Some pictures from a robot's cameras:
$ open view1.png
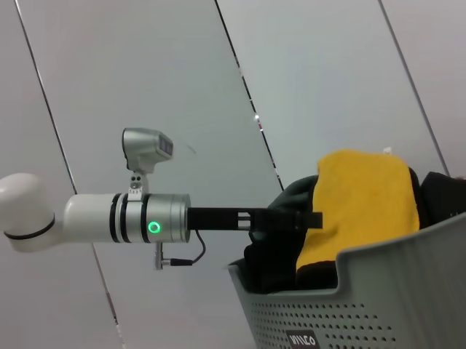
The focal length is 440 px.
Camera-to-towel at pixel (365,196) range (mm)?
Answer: The towel at pixel (365,196) sits about 486 millimeters away.
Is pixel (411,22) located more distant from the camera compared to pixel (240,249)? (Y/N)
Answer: N
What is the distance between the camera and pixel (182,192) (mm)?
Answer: I'd say 857 millimeters.
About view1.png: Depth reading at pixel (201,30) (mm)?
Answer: Its depth is about 934 millimeters.
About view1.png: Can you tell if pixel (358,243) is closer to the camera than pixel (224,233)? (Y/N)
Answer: Y
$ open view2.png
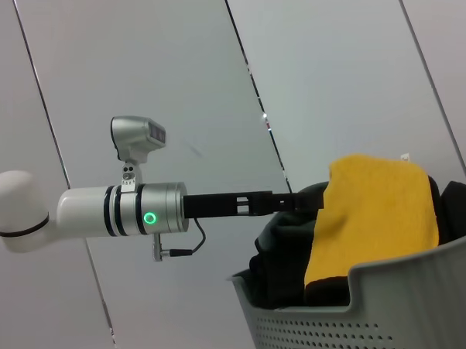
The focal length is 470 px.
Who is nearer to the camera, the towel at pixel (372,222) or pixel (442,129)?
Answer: Looks like the towel at pixel (372,222).
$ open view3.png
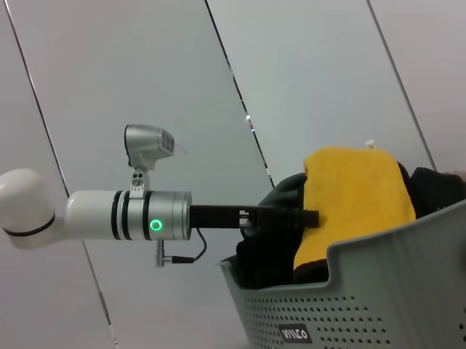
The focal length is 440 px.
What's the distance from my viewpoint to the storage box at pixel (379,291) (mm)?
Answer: 380 millimeters.
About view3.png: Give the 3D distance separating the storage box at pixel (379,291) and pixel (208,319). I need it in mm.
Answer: About 514 millimeters apart.
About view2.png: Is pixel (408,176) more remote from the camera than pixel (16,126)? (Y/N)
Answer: N
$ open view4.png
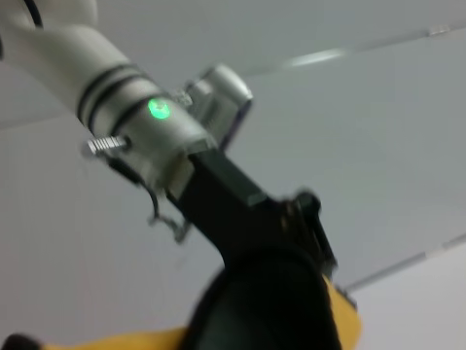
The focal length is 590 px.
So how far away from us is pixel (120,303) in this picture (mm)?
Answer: I'd say 773 millimeters.
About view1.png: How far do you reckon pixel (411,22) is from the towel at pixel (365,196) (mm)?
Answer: 282 millimeters or so.
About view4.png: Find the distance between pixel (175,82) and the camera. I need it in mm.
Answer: Roughly 720 millimeters.
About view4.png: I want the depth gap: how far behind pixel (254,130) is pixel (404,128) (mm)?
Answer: 123 millimeters more distance.
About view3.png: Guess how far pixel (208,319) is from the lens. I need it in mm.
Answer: I'd say 831 millimeters.
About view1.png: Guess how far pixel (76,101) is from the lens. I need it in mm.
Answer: I'd say 821 millimeters.
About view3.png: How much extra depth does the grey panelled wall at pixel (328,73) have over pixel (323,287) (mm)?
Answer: Depth difference is 322 millimeters.
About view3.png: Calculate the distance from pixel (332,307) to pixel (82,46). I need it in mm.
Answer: The distance is about 685 millimeters.
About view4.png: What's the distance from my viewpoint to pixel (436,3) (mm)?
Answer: It's roughly 870 millimeters from the lens.
